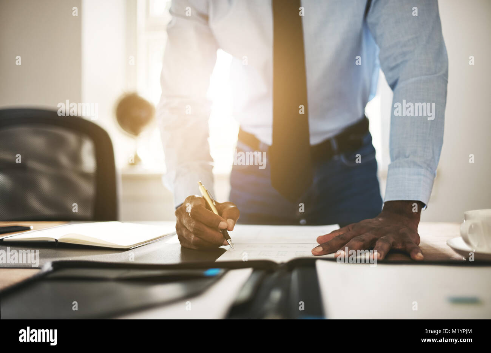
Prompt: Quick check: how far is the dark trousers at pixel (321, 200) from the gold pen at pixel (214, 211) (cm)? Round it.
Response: Around 39 cm.

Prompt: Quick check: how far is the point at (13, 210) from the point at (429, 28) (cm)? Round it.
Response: Around 109 cm.

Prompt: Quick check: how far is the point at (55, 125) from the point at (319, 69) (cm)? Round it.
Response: Around 72 cm.

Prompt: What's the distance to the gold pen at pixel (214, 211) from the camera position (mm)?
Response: Around 539 mm.

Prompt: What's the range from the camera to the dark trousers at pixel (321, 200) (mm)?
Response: Around 851 mm.

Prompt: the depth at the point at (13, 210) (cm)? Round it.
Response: Around 95 cm.

